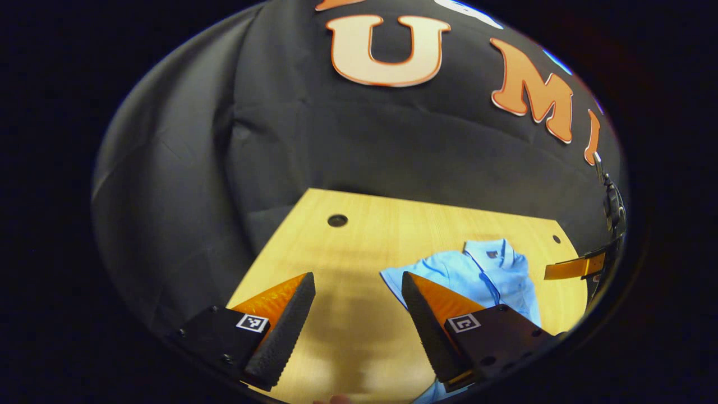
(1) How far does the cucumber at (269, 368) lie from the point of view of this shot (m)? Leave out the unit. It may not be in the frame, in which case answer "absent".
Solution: absent
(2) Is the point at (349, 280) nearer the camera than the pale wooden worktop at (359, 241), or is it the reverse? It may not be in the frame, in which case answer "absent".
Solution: point at (349, 280)
